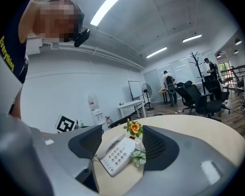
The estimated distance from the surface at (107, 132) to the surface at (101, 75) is 2.15 m.
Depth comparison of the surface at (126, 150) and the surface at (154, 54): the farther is the surface at (154, 54).
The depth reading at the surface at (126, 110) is 2.81 m.
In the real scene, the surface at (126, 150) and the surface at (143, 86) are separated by 3.21 m, point to point.
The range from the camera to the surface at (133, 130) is 0.30 m.
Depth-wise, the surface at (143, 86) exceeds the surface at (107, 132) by 2.56 m.
